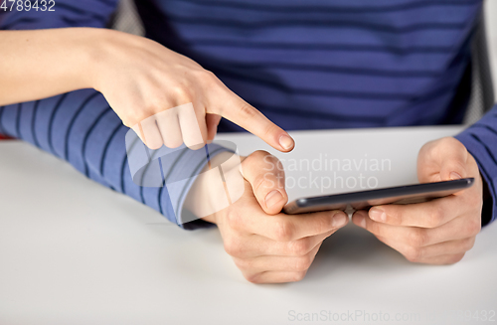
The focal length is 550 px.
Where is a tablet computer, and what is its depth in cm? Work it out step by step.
Pixel: (379, 196)
Edges: (283, 208), (472, 184)
Size in the image = √((472 − 283)² + (208 − 184)²) = 191 px
True size ≈ 18.5 cm
Depth = focal length × true size / size in the image = 550 × 18.5 / 191 = 53.3 cm
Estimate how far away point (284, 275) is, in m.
0.608
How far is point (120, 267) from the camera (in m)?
0.633
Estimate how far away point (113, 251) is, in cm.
65.4
